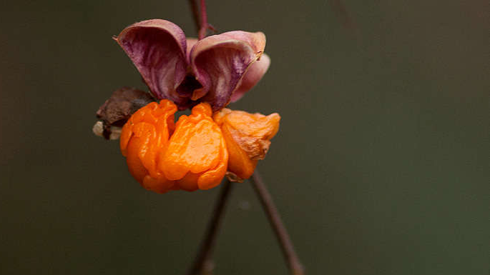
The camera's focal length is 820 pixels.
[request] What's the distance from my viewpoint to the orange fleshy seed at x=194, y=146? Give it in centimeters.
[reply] The orange fleshy seed at x=194, y=146 sits about 6.7 cm away.
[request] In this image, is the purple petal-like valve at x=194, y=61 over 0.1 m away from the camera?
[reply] nope
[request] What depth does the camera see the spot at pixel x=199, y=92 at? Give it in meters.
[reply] Somewhere near 0.071 m.
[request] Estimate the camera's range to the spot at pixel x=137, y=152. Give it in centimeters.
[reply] The depth is 6.7 cm.
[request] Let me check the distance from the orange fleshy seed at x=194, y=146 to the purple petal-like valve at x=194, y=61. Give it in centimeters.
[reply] About 0.7 cm apart.
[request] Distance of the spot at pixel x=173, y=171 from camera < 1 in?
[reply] nope
